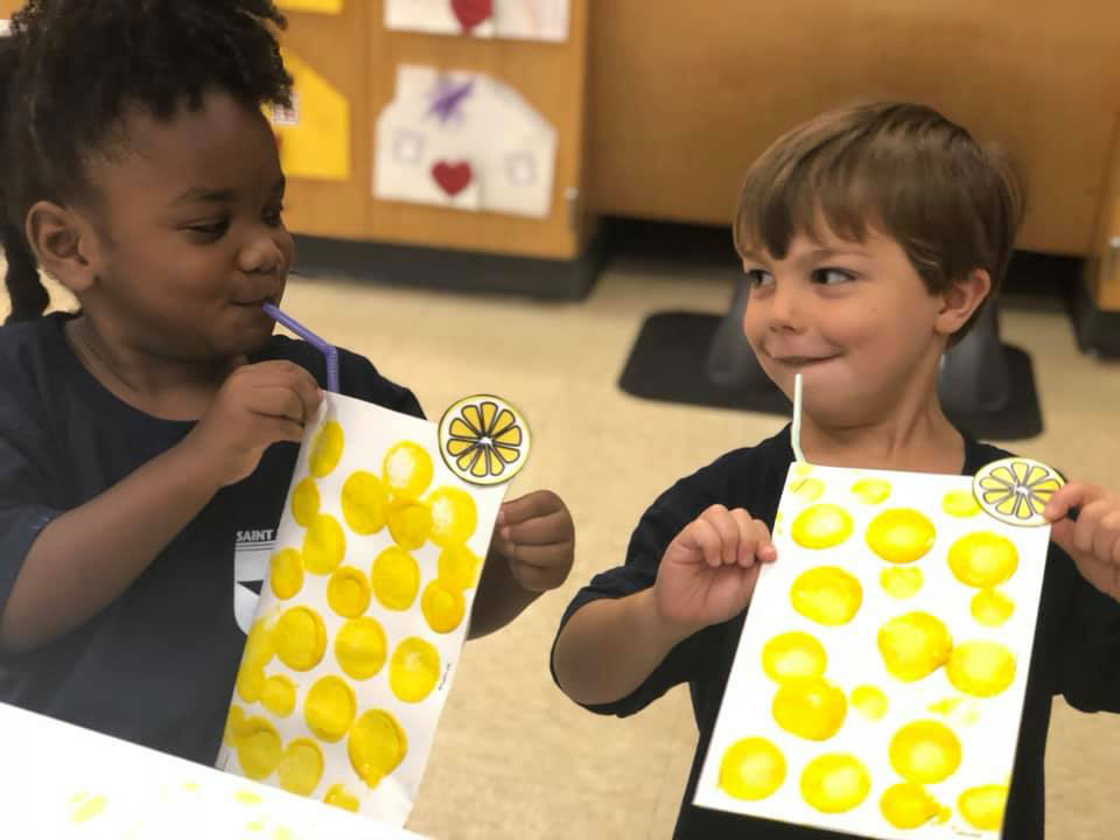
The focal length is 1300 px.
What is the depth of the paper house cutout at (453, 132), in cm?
199.8
